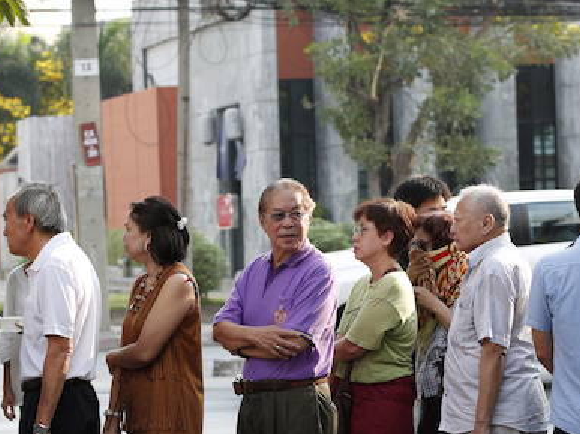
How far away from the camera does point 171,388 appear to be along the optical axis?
6.77 metres

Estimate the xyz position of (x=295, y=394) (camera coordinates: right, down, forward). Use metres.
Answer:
(0.02, 0.72, 6.80)

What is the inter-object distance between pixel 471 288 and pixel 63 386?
5.55 ft

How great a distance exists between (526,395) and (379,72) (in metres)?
28.4

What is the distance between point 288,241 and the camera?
6.93 meters

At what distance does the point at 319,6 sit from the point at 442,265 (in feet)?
89.5

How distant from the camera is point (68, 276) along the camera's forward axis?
6.67m

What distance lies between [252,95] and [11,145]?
23.2m

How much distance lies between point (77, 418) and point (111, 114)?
3946 cm

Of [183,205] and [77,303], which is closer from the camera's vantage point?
[77,303]

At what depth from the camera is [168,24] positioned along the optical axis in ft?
146

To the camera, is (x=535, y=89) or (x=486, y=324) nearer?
(x=486, y=324)

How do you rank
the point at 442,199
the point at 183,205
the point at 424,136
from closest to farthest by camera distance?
the point at 442,199 → the point at 183,205 → the point at 424,136

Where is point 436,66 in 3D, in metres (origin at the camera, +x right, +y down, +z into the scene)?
(2.99, -3.07, 34.62)

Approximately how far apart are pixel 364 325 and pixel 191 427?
89 centimetres

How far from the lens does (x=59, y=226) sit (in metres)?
6.98

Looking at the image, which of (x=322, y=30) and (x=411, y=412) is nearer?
(x=411, y=412)

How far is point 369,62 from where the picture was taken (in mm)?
34617

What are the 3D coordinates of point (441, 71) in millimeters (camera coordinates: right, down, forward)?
(3100, -2989, 34775)

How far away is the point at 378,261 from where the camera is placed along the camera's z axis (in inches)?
288

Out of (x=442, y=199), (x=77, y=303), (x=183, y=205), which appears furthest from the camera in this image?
(x=183, y=205)

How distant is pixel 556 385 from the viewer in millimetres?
6671

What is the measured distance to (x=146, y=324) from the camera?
6.73 meters
